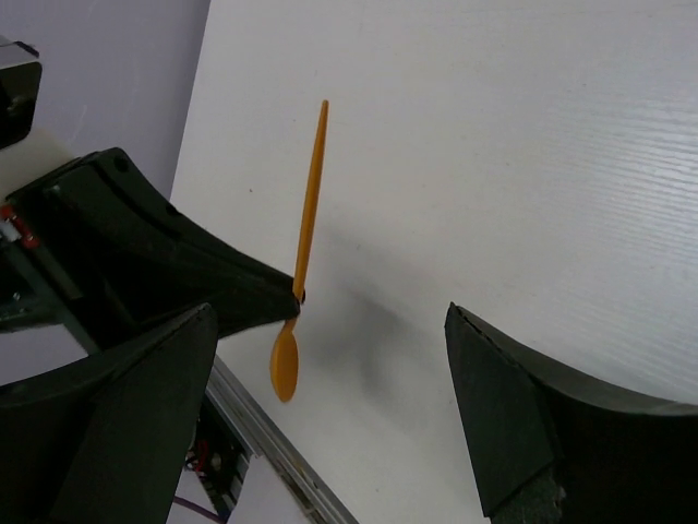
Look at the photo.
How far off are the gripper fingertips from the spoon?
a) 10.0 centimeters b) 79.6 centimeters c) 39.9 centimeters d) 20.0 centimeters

a)

